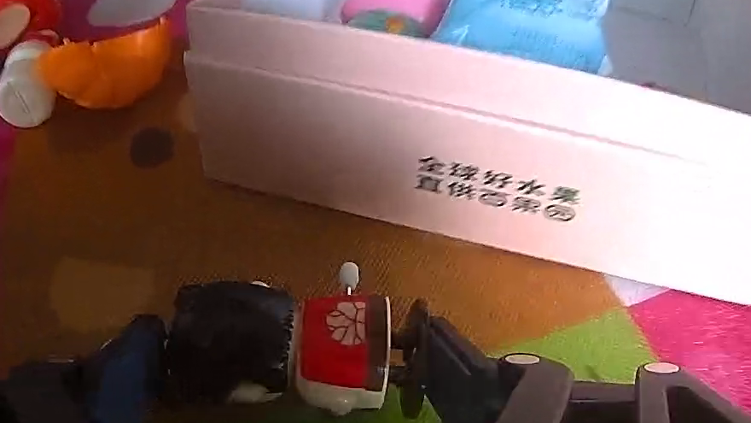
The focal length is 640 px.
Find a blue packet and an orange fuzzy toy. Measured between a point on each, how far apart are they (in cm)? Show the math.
Blue packet: pixel (524, 2), depth ≈ 23.7 cm
Orange fuzzy toy: pixel (116, 71), depth ≈ 25.6 cm
Difference in the image plane ≈ 16.9 cm
Depth difference = 25.6 − 23.7 = 1.9 cm
Straight-line distance = √(difference in the image plane² + depth difference²) = √(16.9² + 1.9²) = 17.0 cm
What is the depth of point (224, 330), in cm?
13.1
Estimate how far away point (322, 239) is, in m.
0.207
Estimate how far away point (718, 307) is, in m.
0.174
